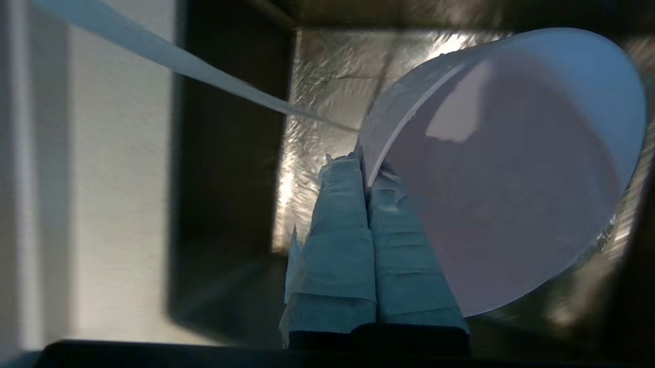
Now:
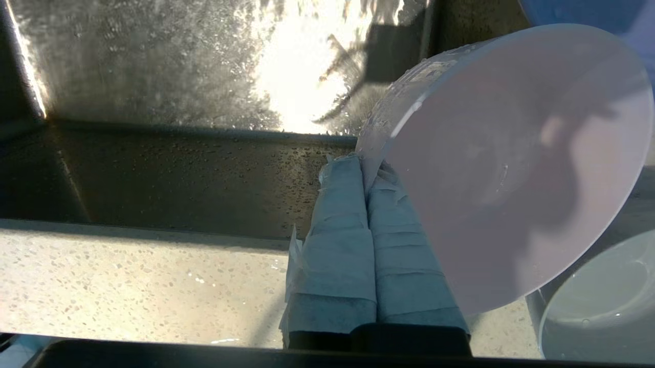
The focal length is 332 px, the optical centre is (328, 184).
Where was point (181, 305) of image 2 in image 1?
out of view
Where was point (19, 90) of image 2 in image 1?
[264, 229]
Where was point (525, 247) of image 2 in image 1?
out of view
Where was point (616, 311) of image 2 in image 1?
out of view
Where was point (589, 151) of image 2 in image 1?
out of view
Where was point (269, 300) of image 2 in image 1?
out of view
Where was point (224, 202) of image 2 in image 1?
out of view
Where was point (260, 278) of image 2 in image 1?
out of view
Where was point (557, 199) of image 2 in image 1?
out of view
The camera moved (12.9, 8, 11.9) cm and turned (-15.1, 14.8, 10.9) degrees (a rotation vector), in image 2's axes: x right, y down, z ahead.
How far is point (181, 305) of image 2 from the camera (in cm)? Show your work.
Same point in image 1: out of view, so can't triangulate
Depth by eye ≈ 24.1 cm
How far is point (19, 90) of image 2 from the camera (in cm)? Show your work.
Same point in image 1: (264, 229)
Lens distortion: small
Corrected for the turn = (264, 229) rotated by (15.1, -14.8, -10.9) degrees = (171, 162)
Parallax in x = 171 - 19 = 152 px
Pixels from centre = 171 - 328 = -157 px
Depth = (focal length * move right - pixels from centre * move ahead) / parallax = (332 * 12.9 - (-157) * 11.9) / 152 = (4282.8 - (-1868.3)) / 152 = 6151.1 / 152 = 40.5 cm
